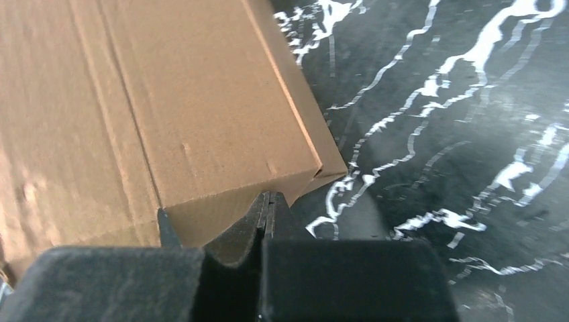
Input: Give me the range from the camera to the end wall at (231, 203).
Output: 155 millimeters
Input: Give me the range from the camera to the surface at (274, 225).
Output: 96 millimeters
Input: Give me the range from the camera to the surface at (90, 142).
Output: 148 millimeters
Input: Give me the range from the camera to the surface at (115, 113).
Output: 153 millimeters
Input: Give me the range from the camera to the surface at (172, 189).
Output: 144 millimeters
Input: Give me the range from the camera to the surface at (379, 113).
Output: 196 millimeters
